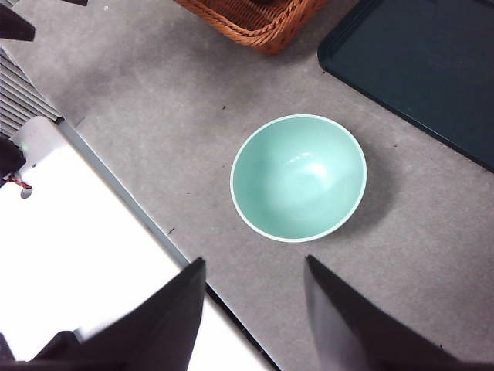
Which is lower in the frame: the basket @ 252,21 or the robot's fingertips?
The robot's fingertips

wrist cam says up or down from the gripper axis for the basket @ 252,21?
Up

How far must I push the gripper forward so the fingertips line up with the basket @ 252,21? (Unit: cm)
About 38.5 cm

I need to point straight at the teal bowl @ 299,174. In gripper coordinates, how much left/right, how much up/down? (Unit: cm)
Right by 4.7 cm, down by 4.9 cm

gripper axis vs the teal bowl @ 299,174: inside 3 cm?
No

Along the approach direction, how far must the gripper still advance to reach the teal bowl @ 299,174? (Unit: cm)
About 23.6 cm

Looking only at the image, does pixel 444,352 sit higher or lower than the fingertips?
Lower

